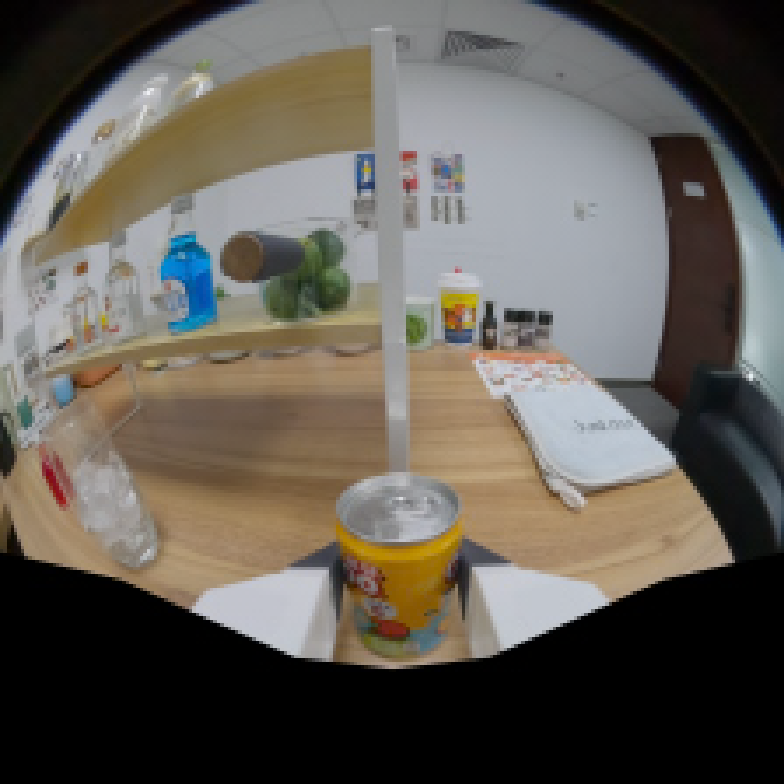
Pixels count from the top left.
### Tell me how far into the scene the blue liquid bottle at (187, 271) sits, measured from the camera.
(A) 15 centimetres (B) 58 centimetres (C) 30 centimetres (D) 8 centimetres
A

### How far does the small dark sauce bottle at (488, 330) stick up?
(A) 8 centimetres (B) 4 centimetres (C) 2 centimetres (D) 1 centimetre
A

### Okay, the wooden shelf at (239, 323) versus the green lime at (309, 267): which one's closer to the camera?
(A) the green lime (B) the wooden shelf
A

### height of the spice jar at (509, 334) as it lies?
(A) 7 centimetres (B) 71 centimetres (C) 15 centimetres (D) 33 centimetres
A

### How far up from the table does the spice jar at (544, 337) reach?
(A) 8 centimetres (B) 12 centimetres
A

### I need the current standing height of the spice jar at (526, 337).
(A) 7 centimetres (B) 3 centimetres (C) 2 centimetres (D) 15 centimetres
A

